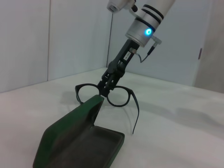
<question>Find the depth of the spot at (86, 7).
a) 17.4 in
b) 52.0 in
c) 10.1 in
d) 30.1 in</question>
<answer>d</answer>
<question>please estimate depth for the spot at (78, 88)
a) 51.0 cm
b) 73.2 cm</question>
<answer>a</answer>
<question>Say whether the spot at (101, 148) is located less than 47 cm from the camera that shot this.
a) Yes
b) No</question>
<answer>a</answer>
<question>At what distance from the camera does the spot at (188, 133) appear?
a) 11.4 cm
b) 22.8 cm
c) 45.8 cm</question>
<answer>c</answer>
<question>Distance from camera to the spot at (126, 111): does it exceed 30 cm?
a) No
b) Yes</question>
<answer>b</answer>
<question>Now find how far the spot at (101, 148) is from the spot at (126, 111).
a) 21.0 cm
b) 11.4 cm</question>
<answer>a</answer>
